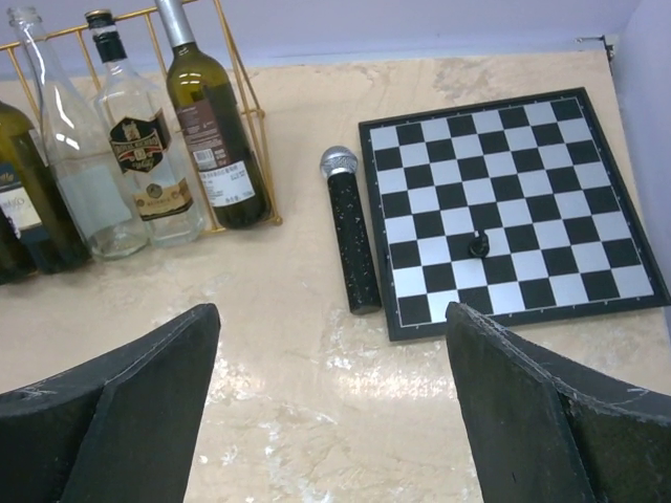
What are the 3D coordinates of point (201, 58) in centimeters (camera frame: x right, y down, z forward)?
(-15.3, -22.0, 51.9)

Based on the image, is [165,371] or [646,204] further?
[646,204]

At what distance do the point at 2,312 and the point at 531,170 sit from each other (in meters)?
0.746

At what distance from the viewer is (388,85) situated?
0.701 meters

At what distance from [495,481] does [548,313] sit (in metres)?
0.459

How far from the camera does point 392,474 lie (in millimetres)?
489

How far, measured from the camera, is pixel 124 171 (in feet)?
1.799

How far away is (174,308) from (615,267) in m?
0.546

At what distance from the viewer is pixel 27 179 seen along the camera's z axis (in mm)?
546

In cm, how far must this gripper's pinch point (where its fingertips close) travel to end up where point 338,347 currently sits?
41.2

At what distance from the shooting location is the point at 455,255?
55.6 centimetres

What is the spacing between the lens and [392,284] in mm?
551

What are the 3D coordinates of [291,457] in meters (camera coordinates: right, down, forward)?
(-0.049, 0.232, 0.508)

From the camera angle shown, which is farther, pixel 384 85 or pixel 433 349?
pixel 384 85

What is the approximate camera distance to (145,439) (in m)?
0.091

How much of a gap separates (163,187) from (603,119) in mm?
594

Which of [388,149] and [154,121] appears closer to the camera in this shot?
[154,121]

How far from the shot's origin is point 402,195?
1.964 feet

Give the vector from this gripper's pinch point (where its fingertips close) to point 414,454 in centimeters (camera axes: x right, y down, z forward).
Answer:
(8.9, 19.4, 34.6)

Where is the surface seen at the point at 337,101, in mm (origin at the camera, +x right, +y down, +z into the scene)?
(2, -231, 703)

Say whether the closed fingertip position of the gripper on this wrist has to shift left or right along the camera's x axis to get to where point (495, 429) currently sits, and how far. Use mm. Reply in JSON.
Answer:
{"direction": "right", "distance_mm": 39}

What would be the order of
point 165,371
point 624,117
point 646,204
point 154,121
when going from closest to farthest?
point 165,371 < point 154,121 < point 646,204 < point 624,117

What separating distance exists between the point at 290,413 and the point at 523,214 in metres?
0.372

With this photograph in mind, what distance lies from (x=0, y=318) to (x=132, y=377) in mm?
692

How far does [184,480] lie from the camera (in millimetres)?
113

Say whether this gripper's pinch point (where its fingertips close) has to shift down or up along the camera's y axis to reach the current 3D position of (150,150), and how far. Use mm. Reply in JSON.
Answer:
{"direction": "up", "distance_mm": 148}

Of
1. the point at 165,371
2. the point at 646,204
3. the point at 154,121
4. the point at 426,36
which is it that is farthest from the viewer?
the point at 426,36
